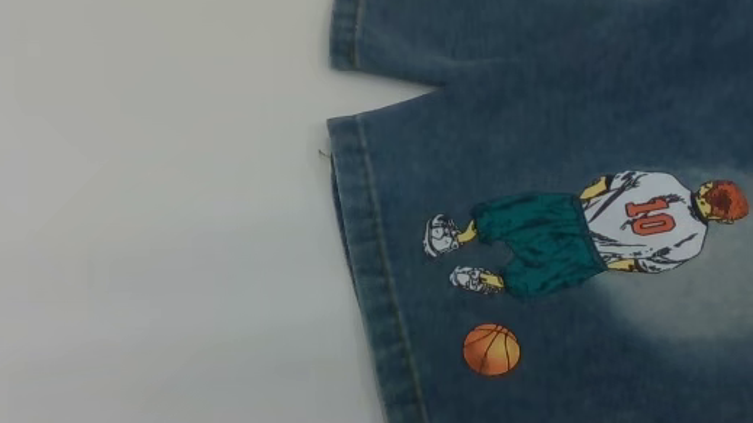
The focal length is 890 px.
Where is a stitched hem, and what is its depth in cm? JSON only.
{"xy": [356, 196], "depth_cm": 45.6}
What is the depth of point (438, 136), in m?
0.471
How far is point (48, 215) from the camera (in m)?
0.477
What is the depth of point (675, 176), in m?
0.452
